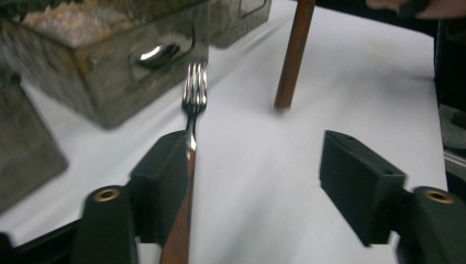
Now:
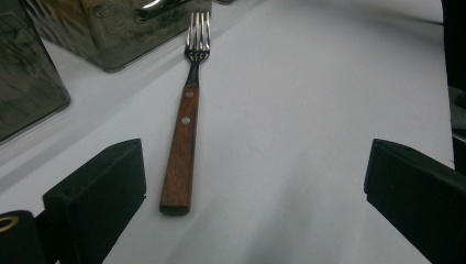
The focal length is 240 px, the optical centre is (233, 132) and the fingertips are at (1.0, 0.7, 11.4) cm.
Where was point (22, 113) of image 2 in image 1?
[20, 183]
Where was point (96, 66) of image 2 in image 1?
[94, 123]
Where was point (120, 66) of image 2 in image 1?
[118, 123]
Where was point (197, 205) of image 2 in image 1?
out of view
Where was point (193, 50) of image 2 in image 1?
[190, 102]
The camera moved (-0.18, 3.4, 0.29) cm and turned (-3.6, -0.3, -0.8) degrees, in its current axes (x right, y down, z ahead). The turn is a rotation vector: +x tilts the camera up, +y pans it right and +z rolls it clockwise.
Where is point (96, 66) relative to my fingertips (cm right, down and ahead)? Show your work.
In image 1: (94, 123)
Lens distortion: small
Without the rotation = (94, 123) rotated by (3.6, 0.3, 0.8) degrees = (95, 106)
Disparity in y = 106 − 66 = 40 px
Pixels from centre = 106 − 132 = -26 px
Depth = (focal length × move down − pixels from centre × move ahead) ÷ disparity = (240 × 3.4 − (-26) × 0.29) ÷ 40 = (816 − (-7.54)) ÷ 40 = 823.54 ÷ 40 = 20.6 cm
Right of the camera = (x − centre x) × depth ÷ focal length = (96 − 233) × 20.6 ÷ 240 = -11.8 cm
Down from the camera = (y − centre y) × depth ÷ focal length = (66 − 132) × 20.6 ÷ 240 = -5.7 cm
From the fingertips = (right, down, depth) − fingertips = (-11.8, -5.7, 20.6) − (1.0, 0.7, 11.4) = (-12.8, -6.4, 9.2) cm
Between the fingers? no
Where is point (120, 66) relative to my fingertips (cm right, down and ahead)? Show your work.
In image 1: (118, 123)
Lens distortion: small
Without the rotation = (118, 123) rotated by (3.6, 0.3, 0.8) degrees = (119, 106)
Disparity in y = 106 − 66 = 40 px
Pixels from centre = 106 − 132 = -26 px
Depth = (focal length × move down − pixels from centre × move ahead) ÷ disparity = (240 × 3.4 − (-26) × 0.29) ÷ 40 = (816 − (-7.54)) ÷ 40 = 823.54 ÷ 40 = 20.6 cm
Right of the camera = (x − centre x) × depth ÷ focal length = (120 − 233) × 20.6 ÷ 240 = -9.7 cm
Down from the camera = (y − centre y) × depth ÷ focal length = (66 − 132) × 20.6 ÷ 240 = -5.7 cm
From the fingertips = (right, down, depth) − fingertips = (-9.7, -5.7, 20.6) − (1.0, 0.7, 11.4) = (-10.7, -6.4, 9.2) cm
Between the fingers? no
